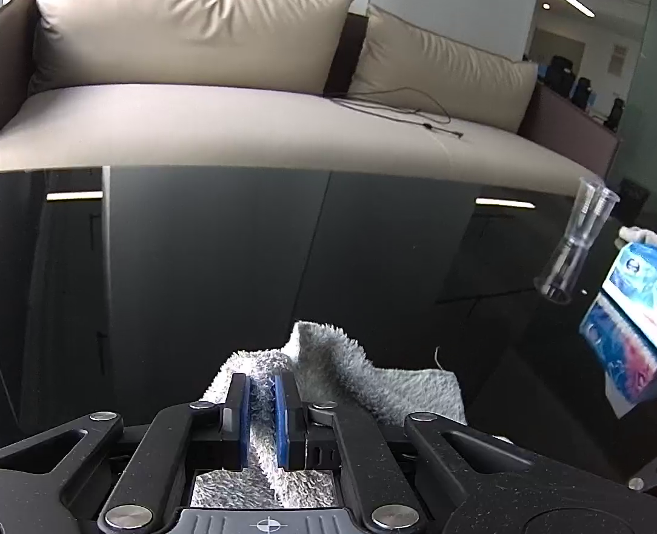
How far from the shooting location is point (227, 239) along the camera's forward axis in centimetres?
38.6

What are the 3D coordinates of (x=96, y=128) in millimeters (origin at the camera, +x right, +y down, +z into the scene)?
(-410, -254, 709)

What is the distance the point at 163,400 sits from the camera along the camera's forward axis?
228mm

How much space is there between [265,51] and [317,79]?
0.235 meters

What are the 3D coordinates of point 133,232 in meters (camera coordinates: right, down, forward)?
(-0.165, -0.030, 0.361)

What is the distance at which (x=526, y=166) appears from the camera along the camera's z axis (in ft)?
4.244

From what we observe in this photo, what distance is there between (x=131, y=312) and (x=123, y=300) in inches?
0.53

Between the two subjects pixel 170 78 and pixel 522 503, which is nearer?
pixel 522 503

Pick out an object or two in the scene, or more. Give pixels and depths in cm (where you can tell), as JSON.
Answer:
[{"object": "clear plastic cup", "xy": [582, 223]}, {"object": "beige sofa", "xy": [260, 94], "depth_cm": 114.2}, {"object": "grey fluffy towel", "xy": [346, 369]}, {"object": "black glossy table", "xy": [195, 264], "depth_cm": 34.4}]

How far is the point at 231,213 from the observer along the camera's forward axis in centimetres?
42.9

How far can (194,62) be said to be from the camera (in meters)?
1.143

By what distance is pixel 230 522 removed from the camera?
5.9 cm

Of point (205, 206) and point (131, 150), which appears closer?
point (205, 206)

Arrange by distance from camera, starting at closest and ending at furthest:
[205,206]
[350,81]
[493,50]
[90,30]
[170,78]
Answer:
[205,206] < [90,30] < [170,78] < [350,81] < [493,50]

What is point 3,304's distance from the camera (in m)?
0.250

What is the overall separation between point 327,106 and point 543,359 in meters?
0.990

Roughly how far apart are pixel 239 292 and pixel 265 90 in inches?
41.03

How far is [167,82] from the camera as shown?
1142 millimetres
